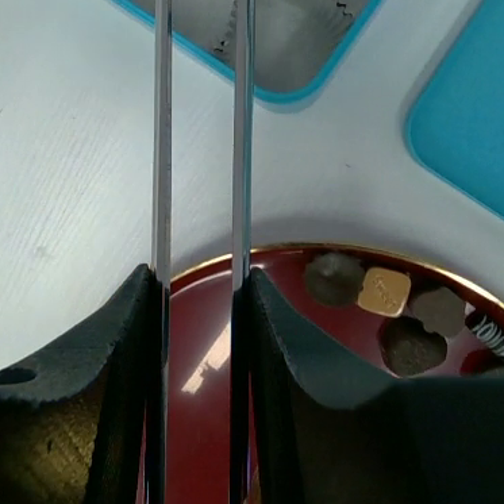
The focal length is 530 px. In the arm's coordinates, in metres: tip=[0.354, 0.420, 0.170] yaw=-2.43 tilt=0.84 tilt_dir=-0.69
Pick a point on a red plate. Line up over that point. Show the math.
Red plate: pixel (197, 466)
Where the gripper would land: (253, 234)
Error right in the image ≈ -0.031 m
Error up in the image ≈ -0.138 m
Image right, in the arm's axes = (cos(yaw), sin(yaw)) = (cos(-2.43), sin(-2.43)) = (-0.757, -0.653)
Image up, in the arm's axes = (-sin(yaw), cos(yaw)) = (0.653, -0.757)
Move = error right · image right + error up · image up = -0.031 · (-0.757, -0.653) + (-0.138) · (0.653, -0.757) = (-0.067, 0.125) m
Goal = tip + move = (0.354, 0.420) + (-0.067, 0.125) = (0.287, 0.545) m
Length of the move = √((-0.067)² + 0.125²) = 0.142 m
Lined up to begin with (within 0.02 m)? 0.142 ≥ 0.02, so no
